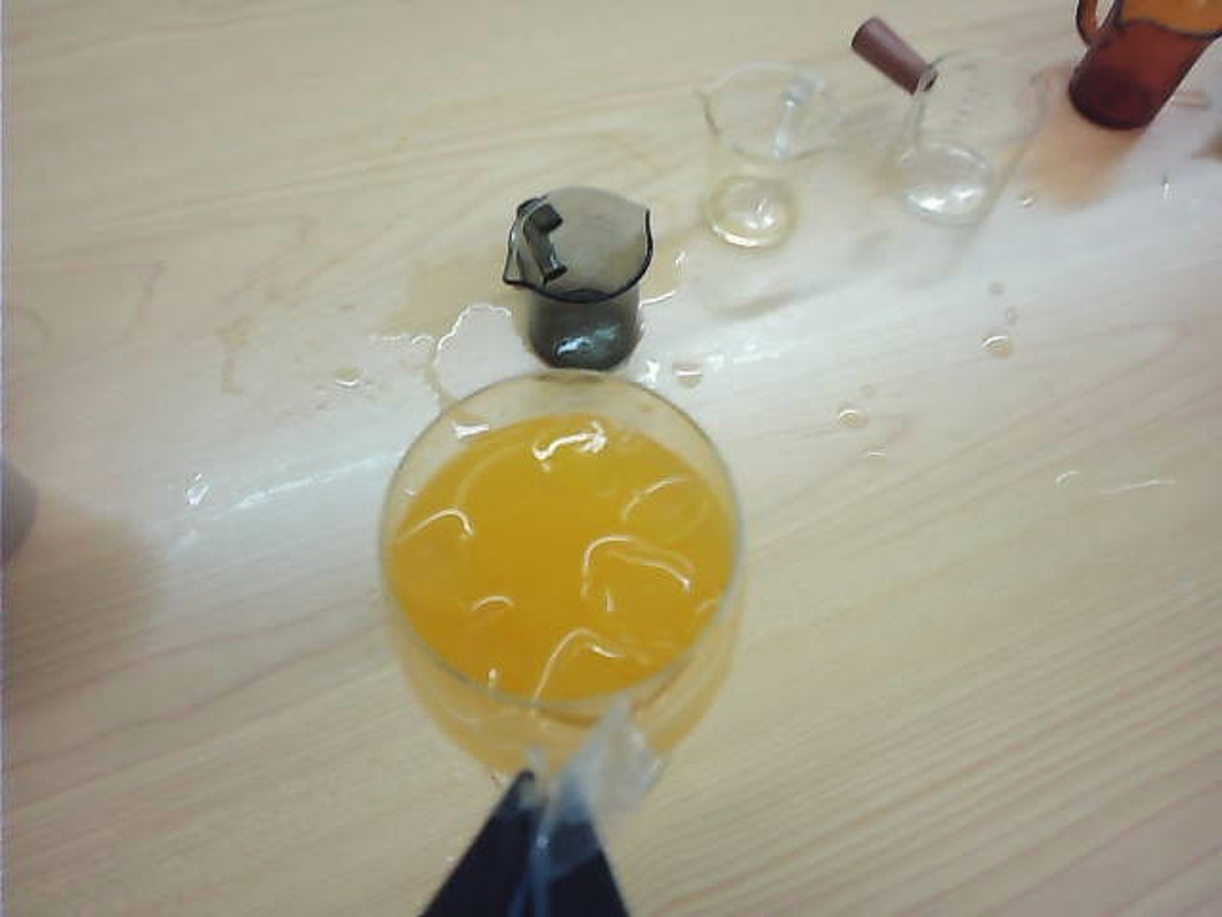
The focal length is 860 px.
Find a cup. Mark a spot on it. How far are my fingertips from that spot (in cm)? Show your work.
Where the fingertips would meet: at (542, 808), depth ≈ 9.5 cm
Cup: at (770, 113), depth ≈ 47.4 cm
Forward = object depth - fingertip depth = 47.4 - 9.5 = 37.9 cm
Right of the fingertips ≈ 8.7 cm
Down from the fingertips ≈ -22.7 cm
Total distance = √(forward² + right² + down²) = √(37.9² + 8.7² + (-22.7)²) = 45.0 cm
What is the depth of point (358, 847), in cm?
31.0
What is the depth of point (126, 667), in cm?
33.4
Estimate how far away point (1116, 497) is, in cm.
38.1
